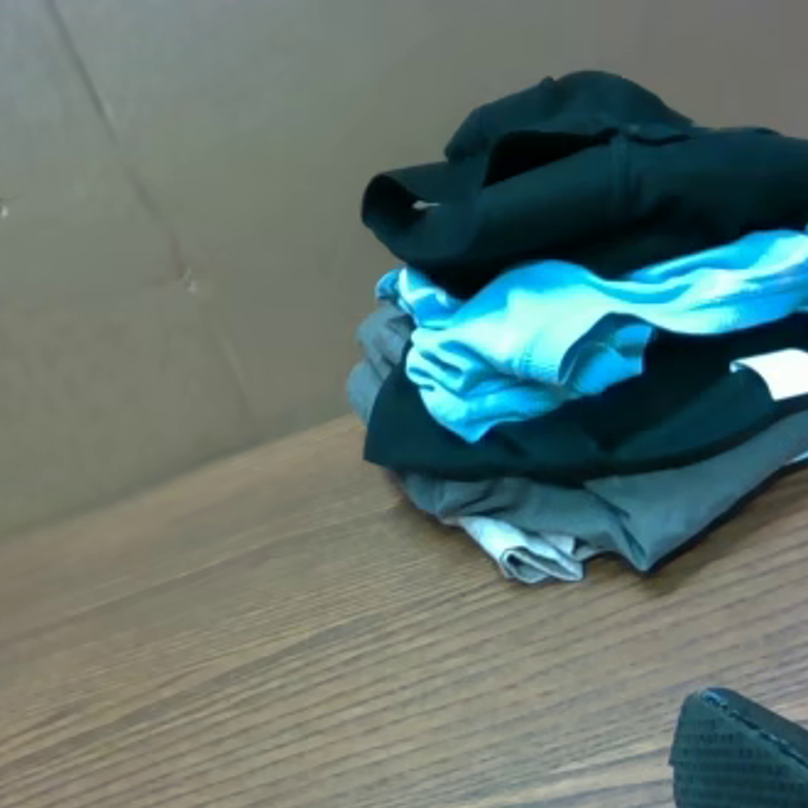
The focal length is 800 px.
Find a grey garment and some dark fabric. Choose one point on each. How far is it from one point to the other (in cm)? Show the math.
Grey garment: at (539, 525), depth ≈ 37.2 cm
Dark fabric: at (583, 179), depth ≈ 36.1 cm
Offset in the image plane ≈ 15.9 cm
Depth offset = 37.2 − 36.1 = 1.1 cm
Total distance = √(offset in the image plane² + depth offset²) = √(15.9² + 1.1²) = 15.9 cm
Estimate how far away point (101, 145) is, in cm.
56.9
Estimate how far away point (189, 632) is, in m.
0.46
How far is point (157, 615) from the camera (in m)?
0.49
